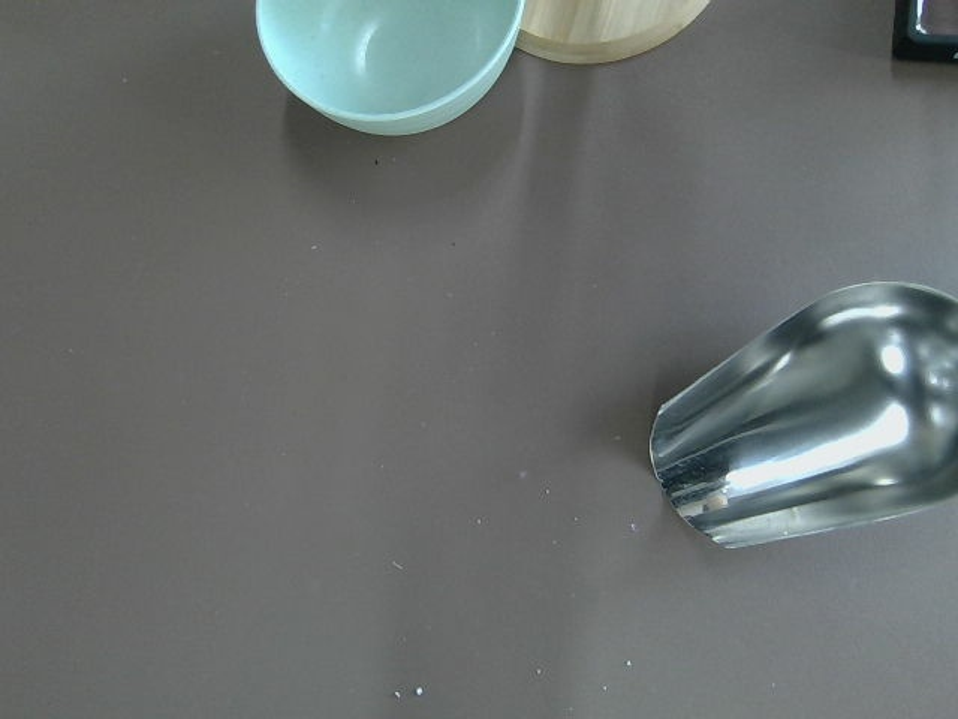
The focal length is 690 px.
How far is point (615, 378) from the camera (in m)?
0.35
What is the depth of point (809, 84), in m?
0.35
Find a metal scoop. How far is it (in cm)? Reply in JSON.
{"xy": [809, 421], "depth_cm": 30.0}
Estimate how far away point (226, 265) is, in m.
0.39
